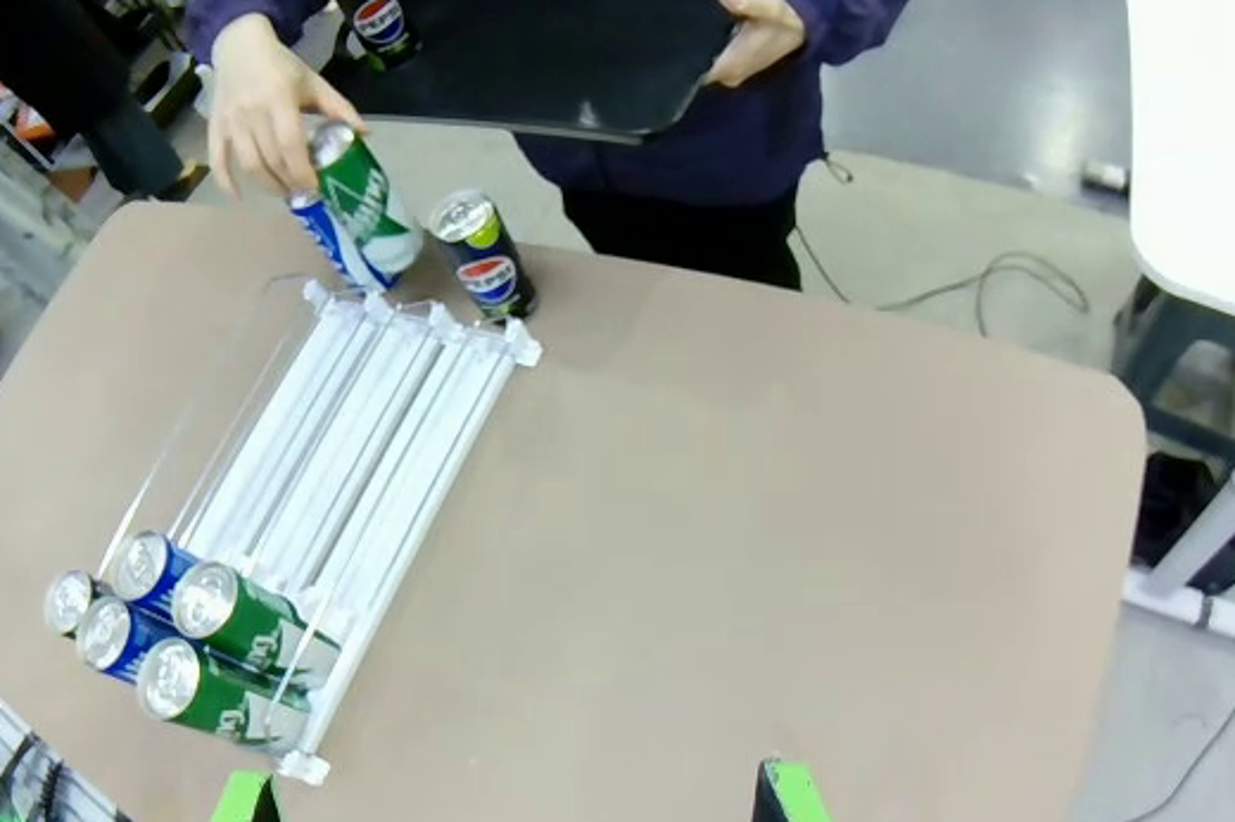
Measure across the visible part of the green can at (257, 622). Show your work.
Real size ≈ 4.8 cm
Opposite edges: (237, 660), (272, 595)
Size in pixels = sqrt((272 - 237)^2 + (660 - 595)^2) = 74 px
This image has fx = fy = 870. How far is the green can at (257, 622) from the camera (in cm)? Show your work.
Depth = focal length * real size / size in pixels = 870 * 4.8 / 74 = 56.4 cm
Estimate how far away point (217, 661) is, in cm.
53.0
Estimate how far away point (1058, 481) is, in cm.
51.1
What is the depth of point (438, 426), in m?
0.68
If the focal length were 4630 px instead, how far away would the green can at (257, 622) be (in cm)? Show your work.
Depth = focal length * real size / size in pixels = 4630 * 4.8 / 74 = 300.3 cm
